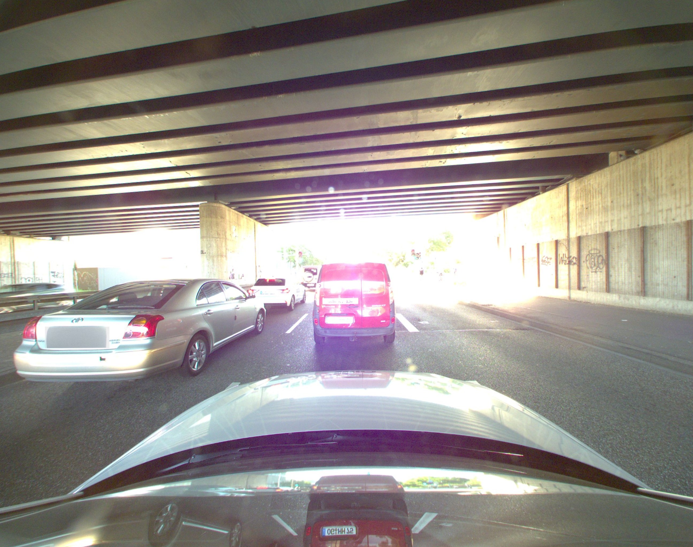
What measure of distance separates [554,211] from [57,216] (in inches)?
1070

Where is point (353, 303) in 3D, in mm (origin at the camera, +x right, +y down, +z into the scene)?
(50, 621, 5213)

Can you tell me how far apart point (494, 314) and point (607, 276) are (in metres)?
3.85

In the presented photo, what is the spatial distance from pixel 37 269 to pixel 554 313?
3455cm

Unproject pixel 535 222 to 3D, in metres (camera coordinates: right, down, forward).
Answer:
(8.55, -2.27, 12.08)

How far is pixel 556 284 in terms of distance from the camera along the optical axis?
10.9 m

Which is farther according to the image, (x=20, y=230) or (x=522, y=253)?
(x=20, y=230)

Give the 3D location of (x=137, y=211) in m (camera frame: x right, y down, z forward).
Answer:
(-12.36, -3.42, 14.99)

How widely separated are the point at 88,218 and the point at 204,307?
64.6 ft

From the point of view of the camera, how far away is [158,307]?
3.47 metres

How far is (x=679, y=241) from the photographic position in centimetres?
675

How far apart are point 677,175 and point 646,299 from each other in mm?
3356

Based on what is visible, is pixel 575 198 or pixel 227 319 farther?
pixel 575 198

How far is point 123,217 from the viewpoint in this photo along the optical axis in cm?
1631

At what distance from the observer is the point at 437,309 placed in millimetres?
10123

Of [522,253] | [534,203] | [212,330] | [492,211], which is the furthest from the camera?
[492,211]

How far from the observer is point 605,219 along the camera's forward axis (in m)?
8.70

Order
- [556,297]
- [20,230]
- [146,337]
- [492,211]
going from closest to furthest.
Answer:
1. [146,337]
2. [556,297]
3. [492,211]
4. [20,230]

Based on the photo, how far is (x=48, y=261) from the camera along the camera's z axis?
22.1 metres

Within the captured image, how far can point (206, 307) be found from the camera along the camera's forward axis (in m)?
4.21

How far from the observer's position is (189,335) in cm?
371

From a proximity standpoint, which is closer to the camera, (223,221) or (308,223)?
(223,221)

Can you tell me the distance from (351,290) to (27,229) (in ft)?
96.0
